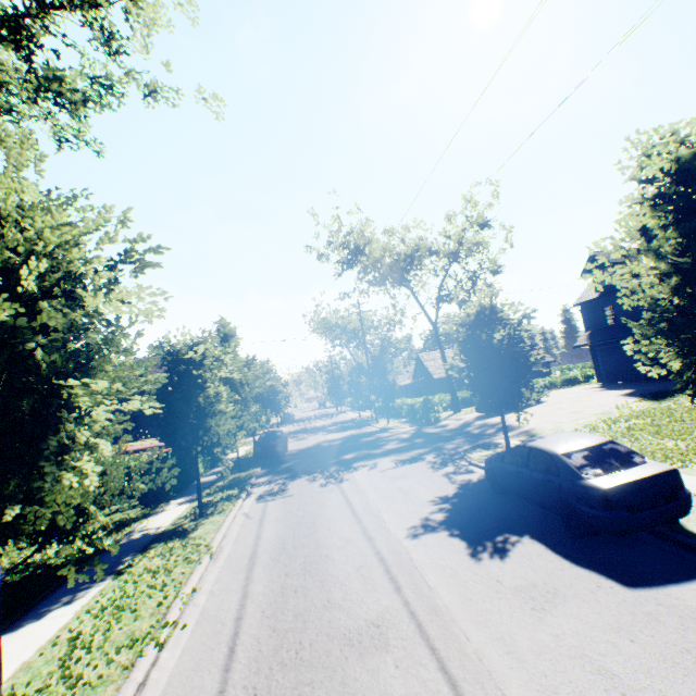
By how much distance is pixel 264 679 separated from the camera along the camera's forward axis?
14.7 feet

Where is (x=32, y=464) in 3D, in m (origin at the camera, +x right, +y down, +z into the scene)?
(-3.15, 1.17, 3.47)

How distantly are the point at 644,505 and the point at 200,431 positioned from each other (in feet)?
35.7

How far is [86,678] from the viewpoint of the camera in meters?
4.84

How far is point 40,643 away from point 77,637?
2.25 ft

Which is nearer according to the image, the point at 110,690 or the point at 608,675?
the point at 608,675

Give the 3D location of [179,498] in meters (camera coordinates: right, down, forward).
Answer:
(-7.08, 6.35, 14.66)

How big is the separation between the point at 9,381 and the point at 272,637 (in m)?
4.95

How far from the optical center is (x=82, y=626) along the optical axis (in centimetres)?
612

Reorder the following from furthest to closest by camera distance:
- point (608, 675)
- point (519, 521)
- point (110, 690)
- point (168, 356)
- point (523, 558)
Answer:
point (168, 356) > point (519, 521) > point (523, 558) > point (110, 690) > point (608, 675)

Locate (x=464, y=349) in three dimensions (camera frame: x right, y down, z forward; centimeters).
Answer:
(441, 6, 1312)

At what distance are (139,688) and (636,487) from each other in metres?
8.35

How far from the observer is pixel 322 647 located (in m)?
4.88

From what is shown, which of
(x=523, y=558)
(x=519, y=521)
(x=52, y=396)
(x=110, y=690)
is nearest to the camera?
(x=52, y=396)

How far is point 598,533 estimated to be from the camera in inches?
257

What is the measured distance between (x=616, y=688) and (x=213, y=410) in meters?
10.9

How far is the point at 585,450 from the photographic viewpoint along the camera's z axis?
7.25 metres

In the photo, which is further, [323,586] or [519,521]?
[519,521]

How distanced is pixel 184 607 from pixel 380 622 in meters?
3.81

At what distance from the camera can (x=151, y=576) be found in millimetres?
7625

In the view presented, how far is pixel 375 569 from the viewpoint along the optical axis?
22.2 feet

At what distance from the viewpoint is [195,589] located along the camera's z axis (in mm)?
6758
